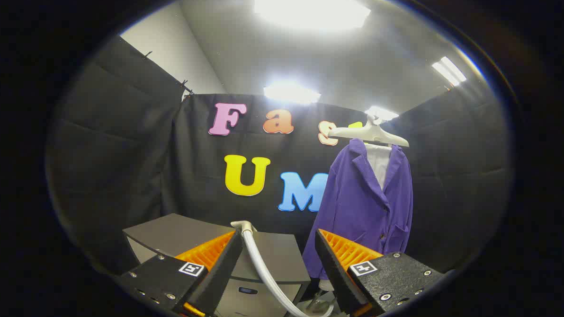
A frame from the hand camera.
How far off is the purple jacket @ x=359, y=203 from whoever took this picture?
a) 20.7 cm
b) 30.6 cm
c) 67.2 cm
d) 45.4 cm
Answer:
d)
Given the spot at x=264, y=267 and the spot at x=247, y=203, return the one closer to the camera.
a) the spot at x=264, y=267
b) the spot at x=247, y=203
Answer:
a)
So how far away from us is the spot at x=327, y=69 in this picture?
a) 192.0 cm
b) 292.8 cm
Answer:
a)
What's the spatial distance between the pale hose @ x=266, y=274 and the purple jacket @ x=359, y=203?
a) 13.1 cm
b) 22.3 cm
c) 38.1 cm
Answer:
c)
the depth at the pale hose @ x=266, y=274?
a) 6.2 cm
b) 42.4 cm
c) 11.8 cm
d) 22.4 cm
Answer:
d)
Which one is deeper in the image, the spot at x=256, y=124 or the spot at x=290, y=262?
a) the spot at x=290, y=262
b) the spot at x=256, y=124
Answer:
b)
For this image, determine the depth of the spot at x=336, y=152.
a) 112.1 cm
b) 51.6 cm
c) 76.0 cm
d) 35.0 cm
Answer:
a)
